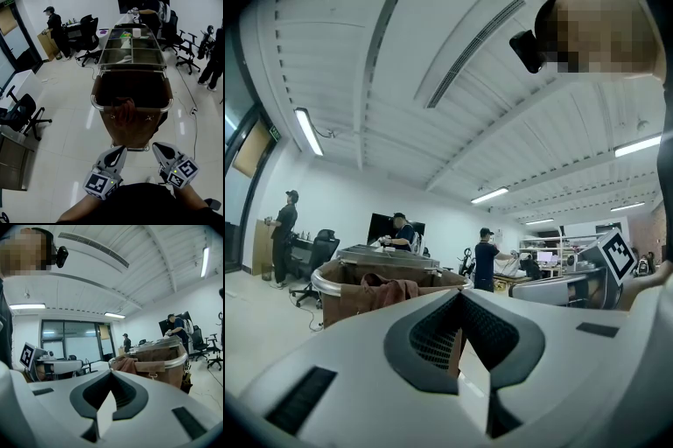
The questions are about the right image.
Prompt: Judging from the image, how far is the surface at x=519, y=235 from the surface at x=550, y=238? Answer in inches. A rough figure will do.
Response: 62 in

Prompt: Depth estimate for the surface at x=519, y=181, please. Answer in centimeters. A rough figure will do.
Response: 324 cm

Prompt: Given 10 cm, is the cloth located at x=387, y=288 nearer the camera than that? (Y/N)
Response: N

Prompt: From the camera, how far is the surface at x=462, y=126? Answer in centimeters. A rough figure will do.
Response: 181 cm

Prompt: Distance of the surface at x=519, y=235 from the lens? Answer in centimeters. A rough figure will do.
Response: 613 cm

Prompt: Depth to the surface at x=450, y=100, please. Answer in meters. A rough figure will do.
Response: 1.37 m

